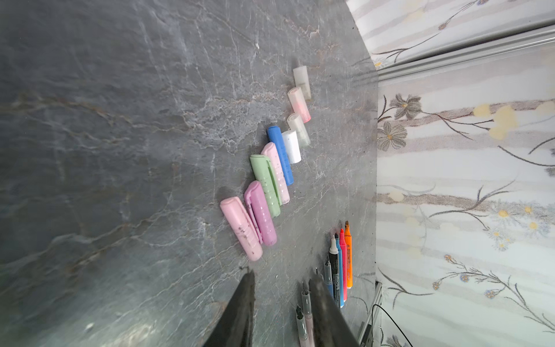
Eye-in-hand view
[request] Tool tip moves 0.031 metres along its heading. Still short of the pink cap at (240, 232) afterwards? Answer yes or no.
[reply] yes
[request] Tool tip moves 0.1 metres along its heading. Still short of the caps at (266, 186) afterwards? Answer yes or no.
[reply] no
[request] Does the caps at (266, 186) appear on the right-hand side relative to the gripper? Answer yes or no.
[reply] no
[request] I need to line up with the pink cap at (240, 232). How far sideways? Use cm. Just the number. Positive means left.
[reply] +3.1
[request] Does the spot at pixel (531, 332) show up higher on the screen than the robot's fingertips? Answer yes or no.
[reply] no
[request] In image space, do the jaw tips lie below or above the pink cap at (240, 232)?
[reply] below
